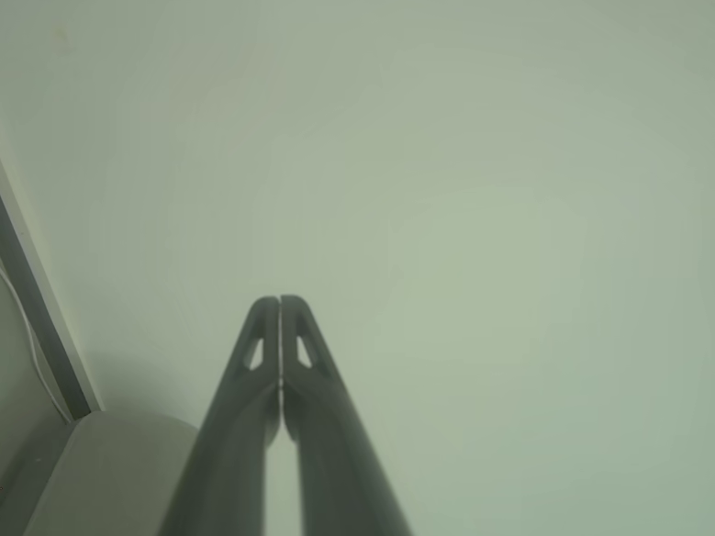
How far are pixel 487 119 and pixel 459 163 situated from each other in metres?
0.07

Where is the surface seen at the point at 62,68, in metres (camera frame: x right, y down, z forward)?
(-0.397, -0.274, 0.555)

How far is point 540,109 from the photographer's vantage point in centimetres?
65.6

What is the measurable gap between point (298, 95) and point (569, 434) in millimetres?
864

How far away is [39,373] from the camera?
0.77 meters

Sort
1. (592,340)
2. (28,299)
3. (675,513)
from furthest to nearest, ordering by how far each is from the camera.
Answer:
(675,513) > (592,340) > (28,299)

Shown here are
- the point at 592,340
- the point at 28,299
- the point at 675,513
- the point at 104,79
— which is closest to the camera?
the point at 104,79

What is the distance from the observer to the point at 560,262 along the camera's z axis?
782mm

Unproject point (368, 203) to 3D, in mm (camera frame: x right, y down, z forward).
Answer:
(17, -99, 700)

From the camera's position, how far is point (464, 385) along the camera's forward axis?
2.977 feet

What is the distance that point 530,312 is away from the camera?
0.83 metres

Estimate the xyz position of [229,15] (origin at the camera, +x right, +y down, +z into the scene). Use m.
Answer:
(-0.159, -0.320, 0.549)

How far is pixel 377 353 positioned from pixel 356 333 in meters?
0.06

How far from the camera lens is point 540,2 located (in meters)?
0.59

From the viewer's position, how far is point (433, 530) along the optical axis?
1151 mm

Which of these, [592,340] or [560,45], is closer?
[560,45]

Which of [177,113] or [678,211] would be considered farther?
[678,211]

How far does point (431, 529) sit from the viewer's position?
1145mm

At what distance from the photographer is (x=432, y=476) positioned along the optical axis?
1047 millimetres

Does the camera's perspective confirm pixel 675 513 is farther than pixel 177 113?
Yes

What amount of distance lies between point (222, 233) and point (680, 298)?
778mm

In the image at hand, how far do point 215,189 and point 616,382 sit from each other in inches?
32.31

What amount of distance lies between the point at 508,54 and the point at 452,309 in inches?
15.86
